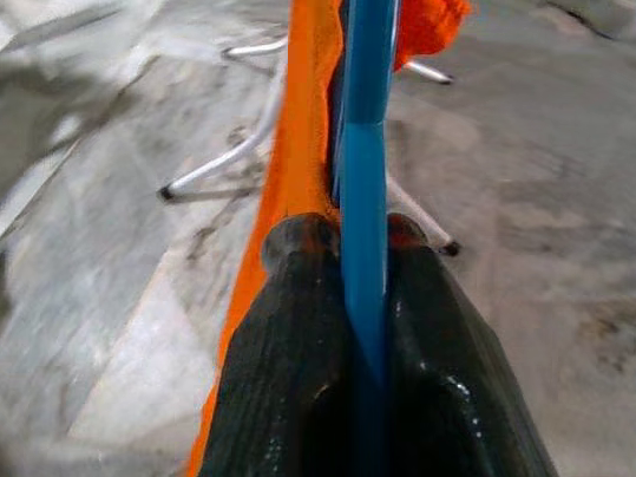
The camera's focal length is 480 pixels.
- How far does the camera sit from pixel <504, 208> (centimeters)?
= 101.1
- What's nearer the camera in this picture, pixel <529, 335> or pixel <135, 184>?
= pixel <529, 335>
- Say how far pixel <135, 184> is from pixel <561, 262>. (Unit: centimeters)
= 87.0
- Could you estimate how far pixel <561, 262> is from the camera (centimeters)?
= 94.3
